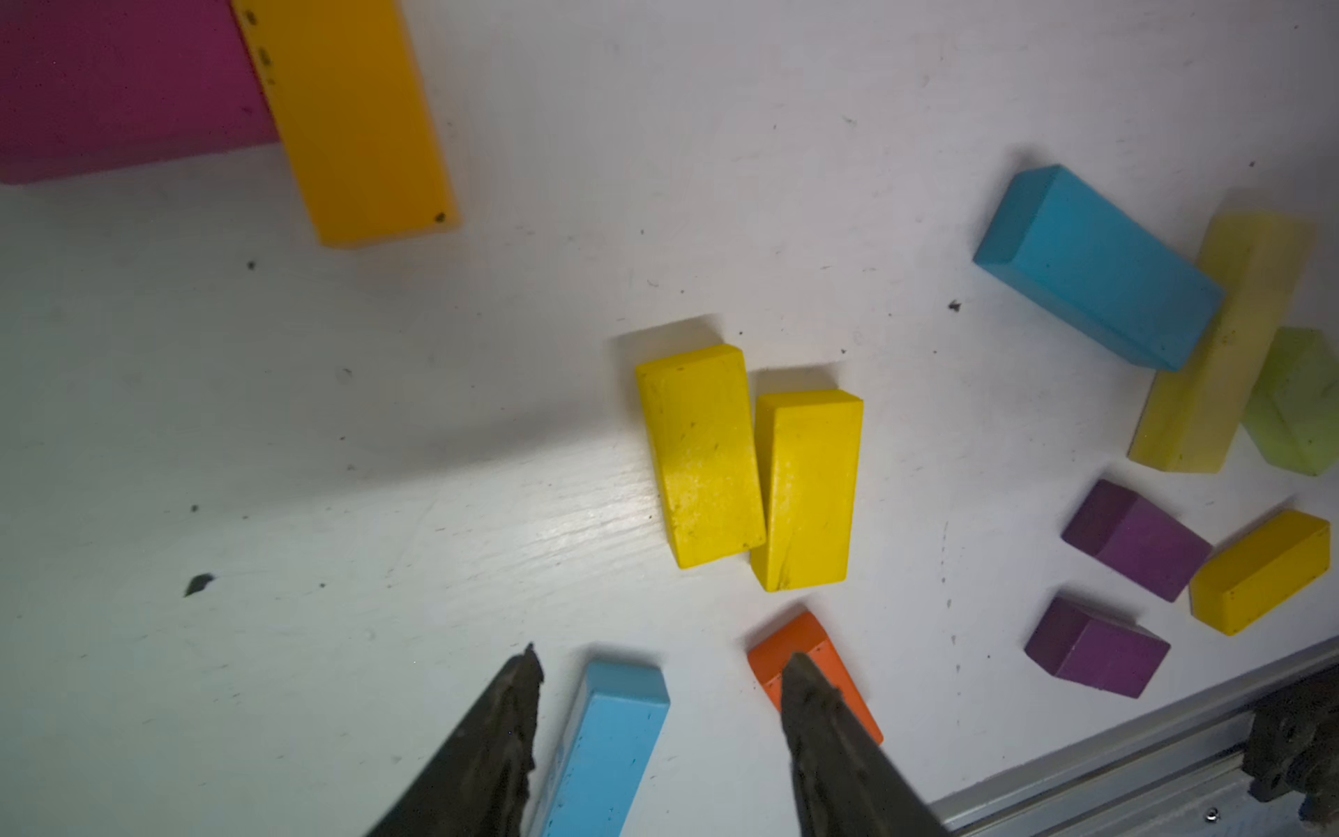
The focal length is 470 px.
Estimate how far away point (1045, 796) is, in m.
0.247
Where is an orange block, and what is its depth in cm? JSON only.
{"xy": [802, 637], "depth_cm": 17.2}
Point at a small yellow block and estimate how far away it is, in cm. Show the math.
Position in the image: (806, 423)
Edge pixels: (803, 587), (810, 392)
Apparent size = √((810 − 803)² + (587 − 392)²) = 195 px
Real size ≈ 6.2 cm
Distance = focal length × real size / apparent size = 470 × 6.2 / 195 = 14.9 cm
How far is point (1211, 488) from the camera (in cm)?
20.9
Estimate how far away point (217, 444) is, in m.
0.124
